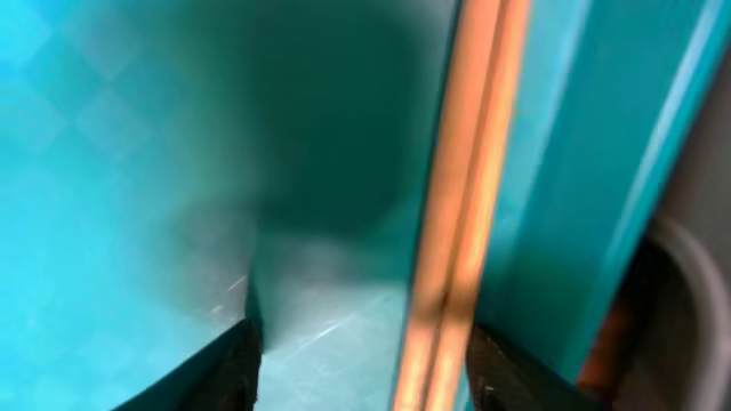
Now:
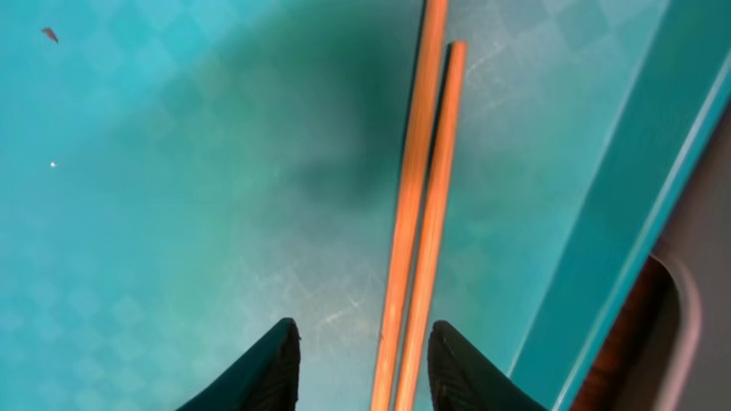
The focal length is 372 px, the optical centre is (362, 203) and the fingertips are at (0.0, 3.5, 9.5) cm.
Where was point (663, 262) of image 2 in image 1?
[659, 238]
